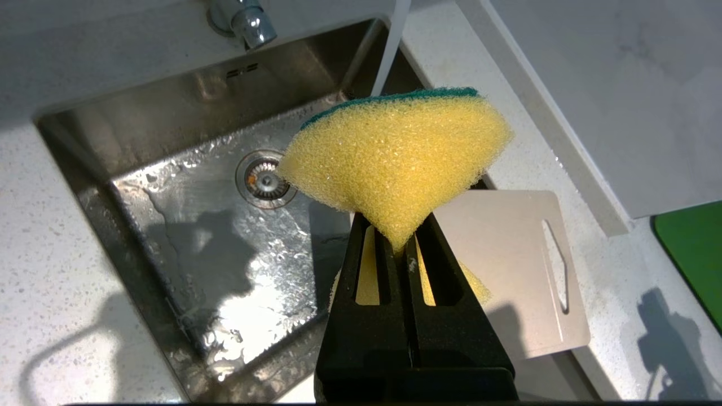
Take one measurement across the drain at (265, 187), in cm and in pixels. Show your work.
Physical span ≈ 10.8 cm
Edges: (252, 153), (274, 208)
Span in pixels = √((274 − 252)² + (208 − 153)²) = 59 px
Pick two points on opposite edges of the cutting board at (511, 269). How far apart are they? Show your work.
Physical span ≈ 23.6 cm
Edges: (491, 190), (533, 356)
Span in pixels = √((533 − 491)² + (356 − 190)²) = 171 px
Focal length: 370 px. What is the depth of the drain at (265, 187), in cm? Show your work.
Distance from the camera = focal length × physical span ÷ span in pixels = 370 × 10.8 ÷ 59 = 67.7 cm
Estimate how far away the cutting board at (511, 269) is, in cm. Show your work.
Distance from the camera = focal length × physical span ÷ span in pixels = 370 × 23.6 ÷ 171 = 51.1 cm
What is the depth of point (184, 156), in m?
0.62
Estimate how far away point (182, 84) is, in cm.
47.2
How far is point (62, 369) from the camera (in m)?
0.34
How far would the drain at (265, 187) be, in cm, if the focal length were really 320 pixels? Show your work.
Distance from the camera = focal length × physical span ÷ span in pixels = 320 × 10.8 ÷ 59 = 58.6 cm
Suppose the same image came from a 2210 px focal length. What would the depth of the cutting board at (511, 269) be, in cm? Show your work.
Distance from the camera = focal length × physical span ÷ span in pixels = 2210 × 23.6 ÷ 171 = 305.0 cm
